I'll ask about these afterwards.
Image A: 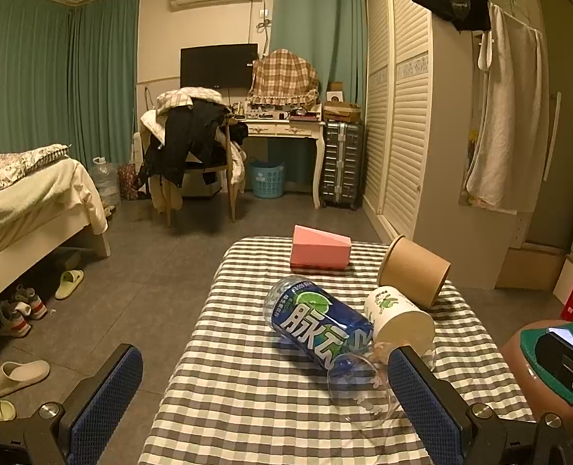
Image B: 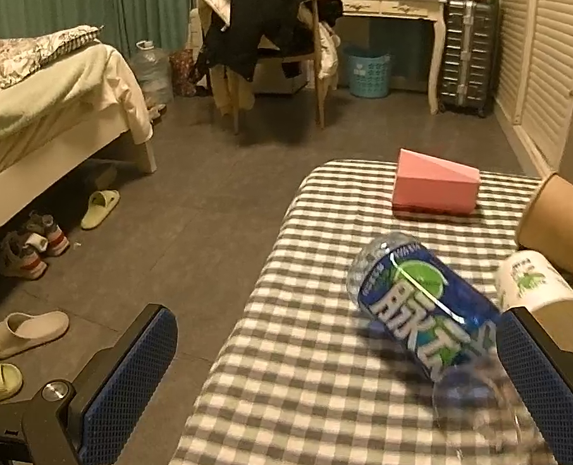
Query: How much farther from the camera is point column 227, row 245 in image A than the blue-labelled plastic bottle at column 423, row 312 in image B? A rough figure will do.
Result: 1.5 m
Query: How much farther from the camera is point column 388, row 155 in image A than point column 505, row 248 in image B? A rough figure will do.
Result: 1.5 m
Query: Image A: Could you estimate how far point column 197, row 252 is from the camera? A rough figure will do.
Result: About 1.6 m
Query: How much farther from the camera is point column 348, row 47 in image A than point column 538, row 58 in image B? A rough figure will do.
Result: 0.9 m
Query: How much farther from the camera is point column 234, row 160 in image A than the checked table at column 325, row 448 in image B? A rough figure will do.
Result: 1.7 m
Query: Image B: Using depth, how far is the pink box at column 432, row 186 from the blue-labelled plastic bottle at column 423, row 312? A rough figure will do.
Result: About 0.2 m
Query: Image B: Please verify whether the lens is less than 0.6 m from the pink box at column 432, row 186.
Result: Yes
